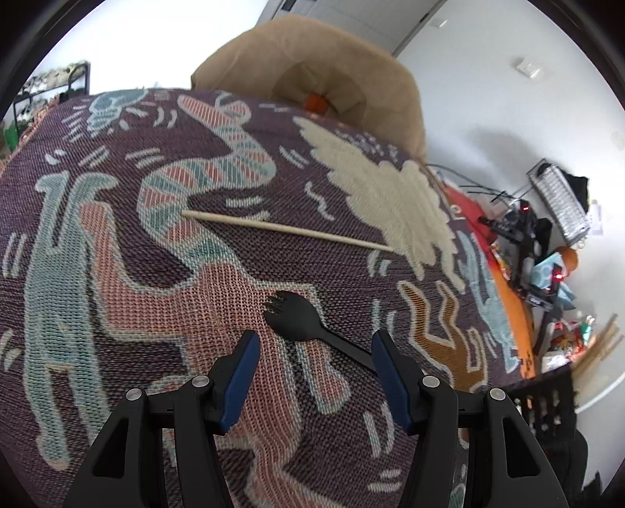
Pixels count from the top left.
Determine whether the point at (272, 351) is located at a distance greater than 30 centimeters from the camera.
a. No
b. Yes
a. No
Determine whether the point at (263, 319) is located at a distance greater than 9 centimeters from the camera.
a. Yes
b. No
a. Yes
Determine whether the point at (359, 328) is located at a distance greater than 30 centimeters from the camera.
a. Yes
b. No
b. No
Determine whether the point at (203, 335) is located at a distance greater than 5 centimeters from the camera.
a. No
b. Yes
b. Yes
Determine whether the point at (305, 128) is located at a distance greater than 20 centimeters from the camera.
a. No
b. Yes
b. Yes
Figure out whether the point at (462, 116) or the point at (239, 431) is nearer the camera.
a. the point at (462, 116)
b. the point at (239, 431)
b. the point at (239, 431)
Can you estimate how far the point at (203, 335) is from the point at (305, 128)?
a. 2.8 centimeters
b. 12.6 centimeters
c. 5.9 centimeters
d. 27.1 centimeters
d. 27.1 centimeters
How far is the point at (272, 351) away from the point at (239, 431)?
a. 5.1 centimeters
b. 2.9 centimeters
a. 5.1 centimeters
